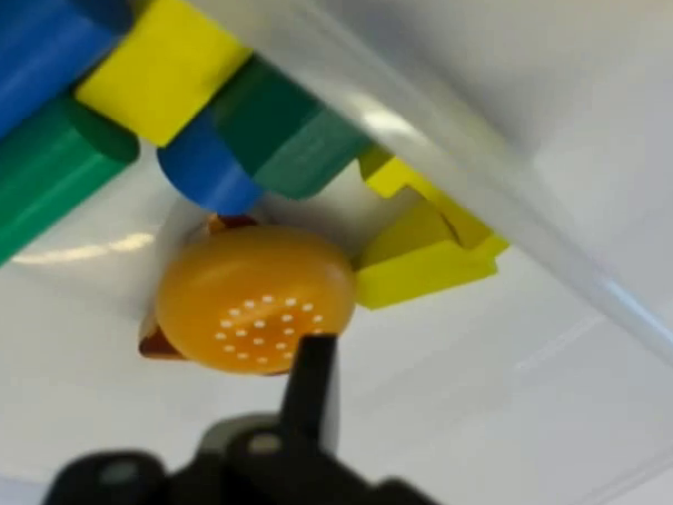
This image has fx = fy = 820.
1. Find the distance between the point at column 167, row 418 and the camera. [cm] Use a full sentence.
In this image, the depth of the point at column 167, row 418 is roughly 36.8 cm.
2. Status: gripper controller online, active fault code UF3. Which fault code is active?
The active fault code is UF3.
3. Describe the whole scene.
Blue, green and yellow blocks are gathered along the edge of a clear or whitish container. An orange-brown toy burger bun with white dots sits next to them. A blurry black gripper comes in from the bottom of the view.
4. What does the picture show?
A dark gripper reaches toward a toy burger lying beside colourful blocks in a pale, see-through container.
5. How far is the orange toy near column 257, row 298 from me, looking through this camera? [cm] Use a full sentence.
The orange toy near column 257, row 298 appears at a camera distance of 26.2 cm.
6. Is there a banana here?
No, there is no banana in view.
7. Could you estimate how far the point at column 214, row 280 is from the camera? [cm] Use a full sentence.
Measured from the camera, the point at column 214, row 280 is 26.1 cm away.
